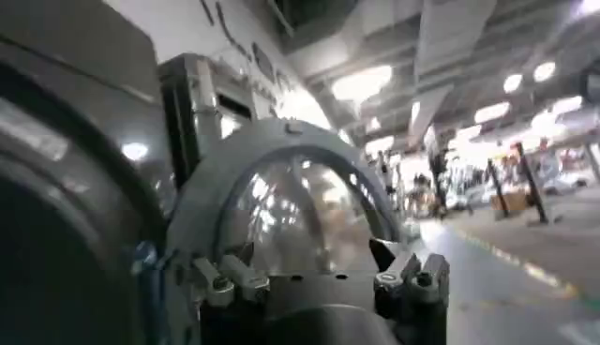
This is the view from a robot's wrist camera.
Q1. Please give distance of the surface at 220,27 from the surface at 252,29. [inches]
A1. About 43.4 in apart.

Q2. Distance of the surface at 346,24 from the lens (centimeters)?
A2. I'd say 520.2 cm.

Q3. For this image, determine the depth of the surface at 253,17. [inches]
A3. Roughly 163.6 in.

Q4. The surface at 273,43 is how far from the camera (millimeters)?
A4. Looks like 4896 mm.

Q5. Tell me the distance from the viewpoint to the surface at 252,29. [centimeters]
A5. It's 402.2 cm away.

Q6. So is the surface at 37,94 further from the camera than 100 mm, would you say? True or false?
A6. True

